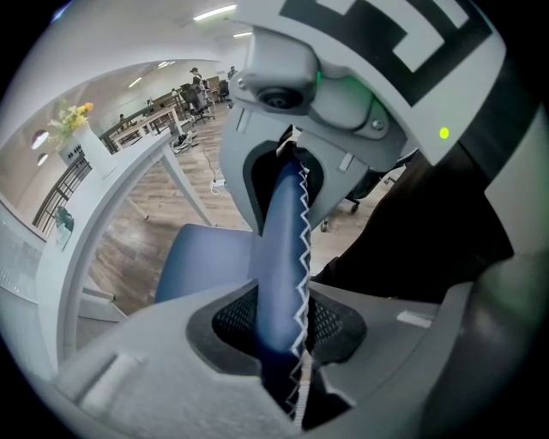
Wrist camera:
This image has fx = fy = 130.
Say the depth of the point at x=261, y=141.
Around 0.094 m.
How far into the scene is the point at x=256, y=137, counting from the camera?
Around 0.093 m.
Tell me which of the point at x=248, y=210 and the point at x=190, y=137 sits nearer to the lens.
The point at x=248, y=210.
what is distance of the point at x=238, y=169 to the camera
Around 0.107 m.
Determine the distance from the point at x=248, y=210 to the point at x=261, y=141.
Around 0.065 m.
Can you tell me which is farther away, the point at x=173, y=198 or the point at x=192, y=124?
The point at x=192, y=124.
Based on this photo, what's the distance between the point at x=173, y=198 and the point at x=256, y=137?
Around 1.657 m.
